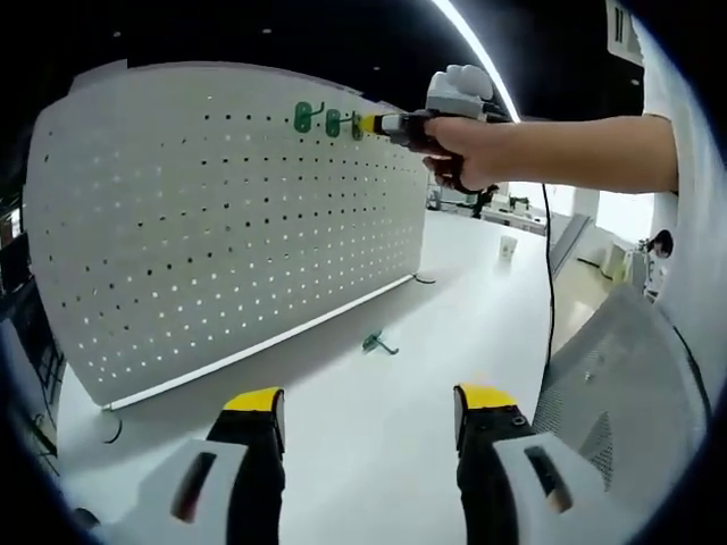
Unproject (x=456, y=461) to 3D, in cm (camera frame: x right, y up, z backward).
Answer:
(8.7, -18.0, -17.3)

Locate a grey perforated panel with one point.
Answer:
(613, 374)

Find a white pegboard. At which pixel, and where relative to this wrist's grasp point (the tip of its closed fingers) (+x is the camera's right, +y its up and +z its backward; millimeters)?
[228,226], offset (-155, 109, -112)

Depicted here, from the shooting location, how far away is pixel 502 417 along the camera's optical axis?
0.236 ft

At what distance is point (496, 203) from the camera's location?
11.194 feet

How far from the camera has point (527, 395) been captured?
24.1cm

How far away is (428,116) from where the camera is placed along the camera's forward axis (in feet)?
0.74

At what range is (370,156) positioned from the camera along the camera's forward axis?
0.37m

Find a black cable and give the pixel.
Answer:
[550, 276]

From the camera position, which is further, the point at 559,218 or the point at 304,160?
the point at 559,218

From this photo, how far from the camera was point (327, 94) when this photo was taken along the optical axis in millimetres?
263

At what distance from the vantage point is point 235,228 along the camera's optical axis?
244mm

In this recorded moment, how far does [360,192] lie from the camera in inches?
14.89

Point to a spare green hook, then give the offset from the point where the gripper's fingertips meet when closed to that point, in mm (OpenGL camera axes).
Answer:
(378, 342), offset (19, -45, -223)

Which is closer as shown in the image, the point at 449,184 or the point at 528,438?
the point at 528,438

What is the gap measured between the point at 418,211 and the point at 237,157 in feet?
1.36

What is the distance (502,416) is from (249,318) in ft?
1.00

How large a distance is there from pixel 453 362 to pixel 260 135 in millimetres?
391

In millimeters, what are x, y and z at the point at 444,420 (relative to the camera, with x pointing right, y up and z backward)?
(86, -159, -224)

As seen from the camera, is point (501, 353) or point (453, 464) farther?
point (501, 353)

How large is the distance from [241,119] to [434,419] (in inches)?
15.66

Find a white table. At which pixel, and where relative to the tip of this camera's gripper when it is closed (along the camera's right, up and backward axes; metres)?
(375, 420), offset (0.011, -0.103, -0.102)
